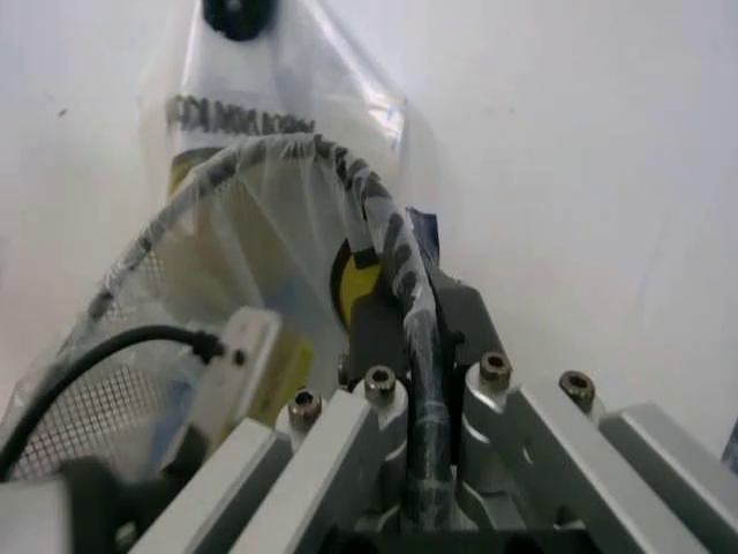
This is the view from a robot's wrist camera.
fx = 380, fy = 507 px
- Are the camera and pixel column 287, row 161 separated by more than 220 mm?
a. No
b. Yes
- a. No
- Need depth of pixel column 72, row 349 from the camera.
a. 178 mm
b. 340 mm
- a. 178 mm
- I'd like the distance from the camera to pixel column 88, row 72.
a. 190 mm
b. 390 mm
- b. 390 mm
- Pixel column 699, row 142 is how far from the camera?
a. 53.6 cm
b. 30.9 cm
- b. 30.9 cm
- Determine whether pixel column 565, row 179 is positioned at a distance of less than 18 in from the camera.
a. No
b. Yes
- b. Yes
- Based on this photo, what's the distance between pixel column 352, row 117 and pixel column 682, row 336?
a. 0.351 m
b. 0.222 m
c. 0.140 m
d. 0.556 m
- a. 0.351 m
